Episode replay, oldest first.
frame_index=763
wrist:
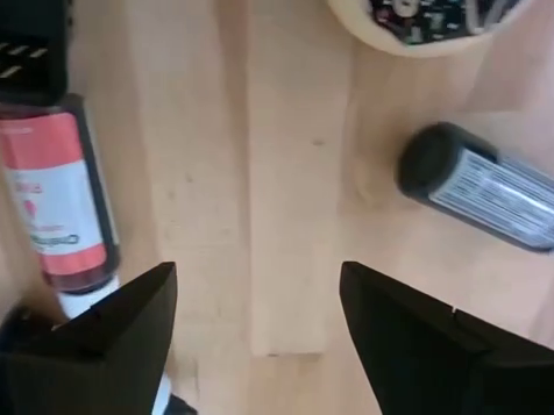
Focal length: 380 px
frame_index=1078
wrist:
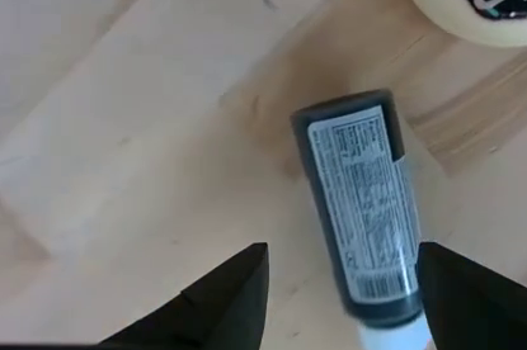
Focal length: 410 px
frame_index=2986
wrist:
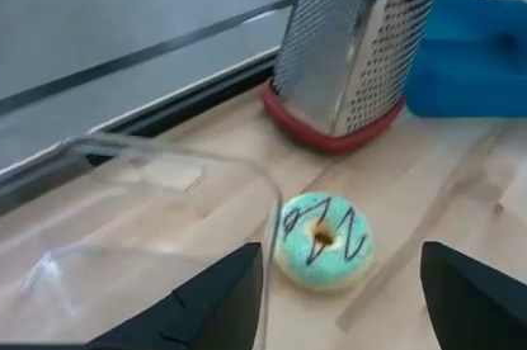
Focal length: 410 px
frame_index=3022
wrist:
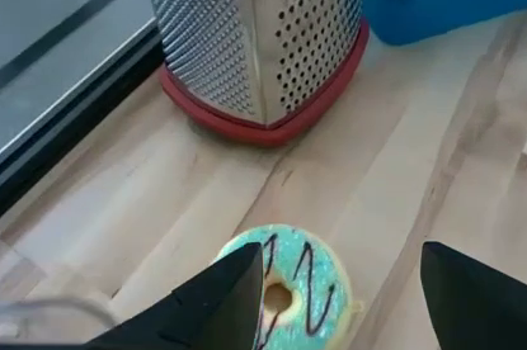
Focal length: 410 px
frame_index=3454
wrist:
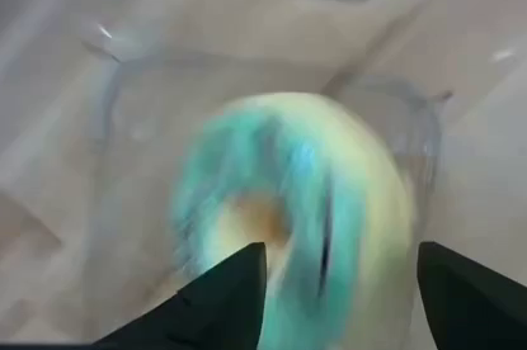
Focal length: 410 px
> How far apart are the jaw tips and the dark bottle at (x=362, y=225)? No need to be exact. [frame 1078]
24mm.
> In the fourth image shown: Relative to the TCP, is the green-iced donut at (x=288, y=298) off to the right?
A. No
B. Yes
A. No
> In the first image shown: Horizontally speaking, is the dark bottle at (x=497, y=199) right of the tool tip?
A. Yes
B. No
A. Yes
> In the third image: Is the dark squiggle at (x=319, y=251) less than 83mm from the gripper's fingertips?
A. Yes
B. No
B. No
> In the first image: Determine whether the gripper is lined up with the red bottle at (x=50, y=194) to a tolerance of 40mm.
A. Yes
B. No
B. No
